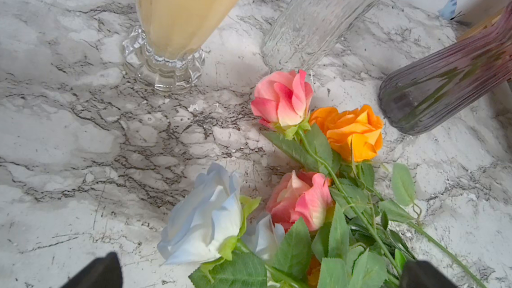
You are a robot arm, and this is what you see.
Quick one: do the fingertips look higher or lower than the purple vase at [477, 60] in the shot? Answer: In the shot, the fingertips appear lower than the purple vase at [477, 60].
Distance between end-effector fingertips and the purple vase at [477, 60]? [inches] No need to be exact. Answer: Around 15 inches, I'd say.
